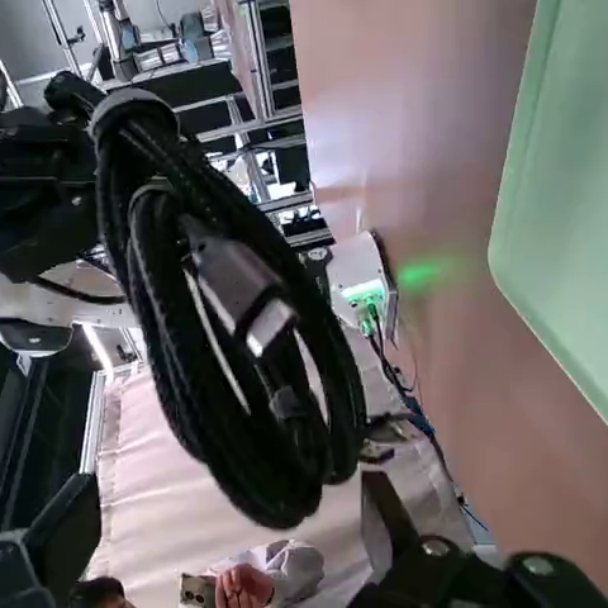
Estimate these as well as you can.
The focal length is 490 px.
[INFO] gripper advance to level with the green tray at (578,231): 23.0 centimeters
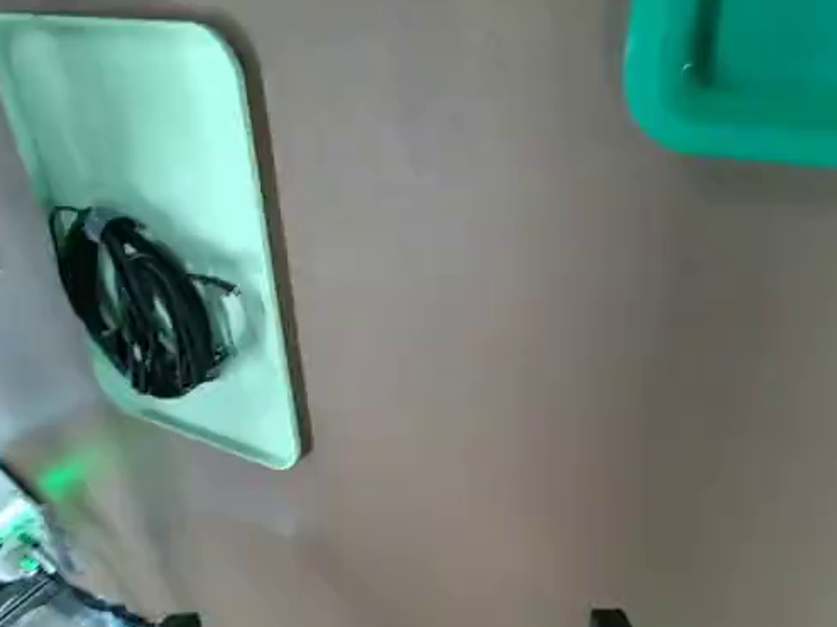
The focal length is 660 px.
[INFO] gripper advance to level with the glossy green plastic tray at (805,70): 15.9 centimeters
